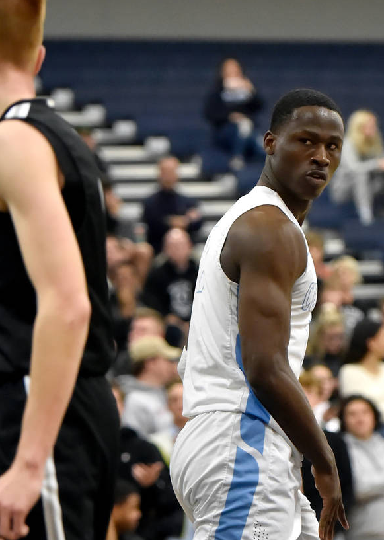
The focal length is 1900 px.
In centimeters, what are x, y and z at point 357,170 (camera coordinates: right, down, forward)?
(181, -110, 2091)

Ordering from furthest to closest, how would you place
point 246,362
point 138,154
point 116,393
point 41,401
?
point 138,154 → point 116,393 → point 246,362 → point 41,401

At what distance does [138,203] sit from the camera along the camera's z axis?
22.8 metres

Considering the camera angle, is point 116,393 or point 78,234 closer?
point 78,234

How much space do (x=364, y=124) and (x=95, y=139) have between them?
4.26 m

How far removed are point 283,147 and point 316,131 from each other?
12 centimetres

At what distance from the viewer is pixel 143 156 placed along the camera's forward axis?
2396cm

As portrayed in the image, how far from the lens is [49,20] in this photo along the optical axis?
2789 cm

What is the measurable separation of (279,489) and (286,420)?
250 millimetres

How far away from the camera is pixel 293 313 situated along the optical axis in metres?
5.42

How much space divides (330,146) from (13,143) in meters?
1.85

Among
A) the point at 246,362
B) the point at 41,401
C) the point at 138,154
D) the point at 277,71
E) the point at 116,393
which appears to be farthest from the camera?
the point at 277,71

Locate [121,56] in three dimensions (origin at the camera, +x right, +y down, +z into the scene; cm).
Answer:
(-103, -309, 2758)

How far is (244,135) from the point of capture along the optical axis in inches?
892

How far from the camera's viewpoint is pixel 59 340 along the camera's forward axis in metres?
3.74

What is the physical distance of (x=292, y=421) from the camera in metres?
5.07

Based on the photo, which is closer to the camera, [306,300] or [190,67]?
[306,300]

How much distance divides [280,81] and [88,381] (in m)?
24.3

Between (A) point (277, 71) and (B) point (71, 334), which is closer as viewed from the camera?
(B) point (71, 334)

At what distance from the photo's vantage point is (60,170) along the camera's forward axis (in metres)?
3.93

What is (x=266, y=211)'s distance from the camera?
531 centimetres

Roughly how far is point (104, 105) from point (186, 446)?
2062 cm

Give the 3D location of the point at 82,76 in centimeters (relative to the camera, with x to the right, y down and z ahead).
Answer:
(-153, -271, 2660)
